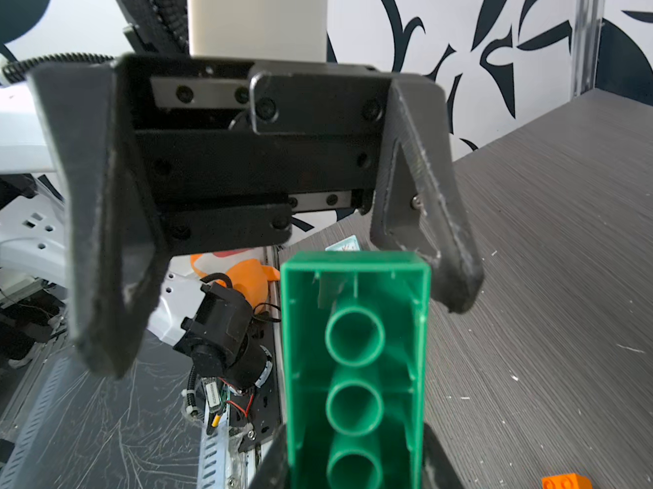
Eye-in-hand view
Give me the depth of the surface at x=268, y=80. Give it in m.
0.115 metres.
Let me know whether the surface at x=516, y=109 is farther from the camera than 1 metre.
No.
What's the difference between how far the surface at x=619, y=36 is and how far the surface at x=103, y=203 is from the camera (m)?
0.470 metres.
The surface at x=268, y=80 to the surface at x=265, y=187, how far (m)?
0.040 metres.
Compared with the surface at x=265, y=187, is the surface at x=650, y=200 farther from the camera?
Yes.
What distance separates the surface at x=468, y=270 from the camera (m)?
0.081 metres.
